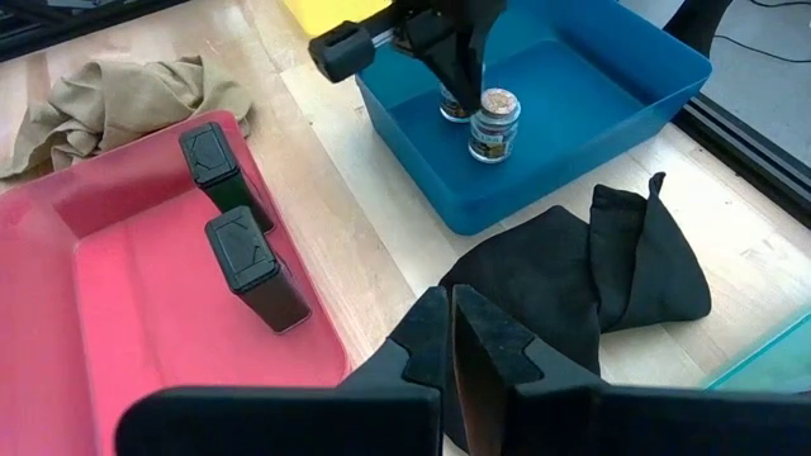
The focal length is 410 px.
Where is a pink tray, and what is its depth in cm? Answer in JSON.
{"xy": [128, 323], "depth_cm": 31.3}
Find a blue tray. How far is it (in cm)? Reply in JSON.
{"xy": [603, 76], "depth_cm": 42.3}
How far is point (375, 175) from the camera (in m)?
0.374
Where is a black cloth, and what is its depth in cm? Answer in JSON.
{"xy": [584, 279], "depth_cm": 26.0}
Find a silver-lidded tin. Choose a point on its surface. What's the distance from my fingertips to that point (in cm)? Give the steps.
Where the fingertips would meet: pixel (446, 300), depth: about 10.9 cm
Silver-lidded tin: pixel (494, 122), depth: about 33.0 cm
Forward = object depth - fingertip depth = 33.0 - 10.9 = 22.1 cm
Right of the fingertips: about 6.1 cm
Down from the fingertips: about -10.6 cm
Straight-line distance = sqrt(forward^2 + right^2 + down^2) = sqrt(22.1^2 + 6.1^2 + (-10.6)^2) = 25.3 cm
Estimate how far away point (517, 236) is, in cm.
28.8
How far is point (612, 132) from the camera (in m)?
0.306
